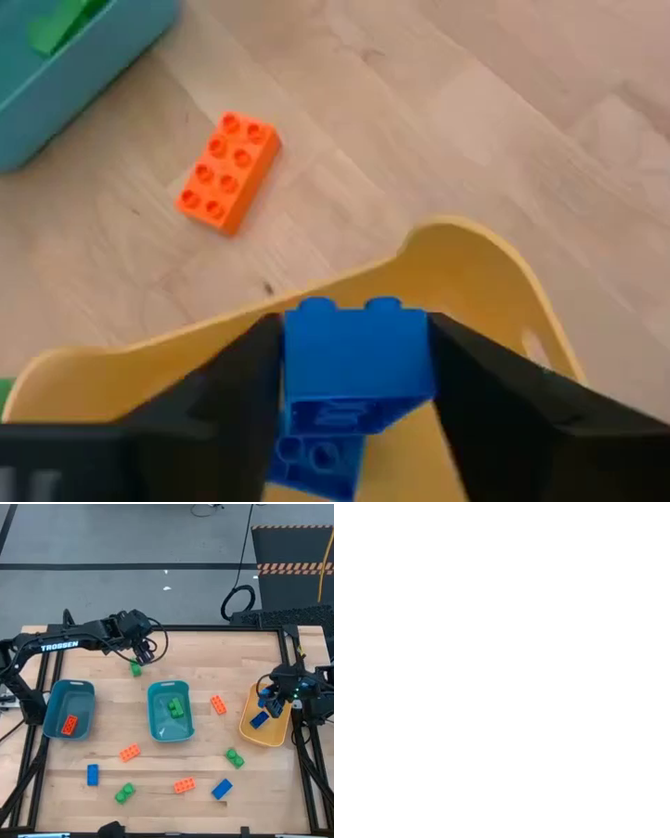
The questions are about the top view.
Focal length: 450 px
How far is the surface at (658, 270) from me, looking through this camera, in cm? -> ~22.2 centimeters.
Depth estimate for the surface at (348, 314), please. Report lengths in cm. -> ~10.0 centimeters.
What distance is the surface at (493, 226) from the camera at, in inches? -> ~9.3 inches.
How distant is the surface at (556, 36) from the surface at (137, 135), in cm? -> ~25.2 centimeters.
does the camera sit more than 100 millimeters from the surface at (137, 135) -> Yes.
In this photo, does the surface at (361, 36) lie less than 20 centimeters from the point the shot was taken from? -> No.
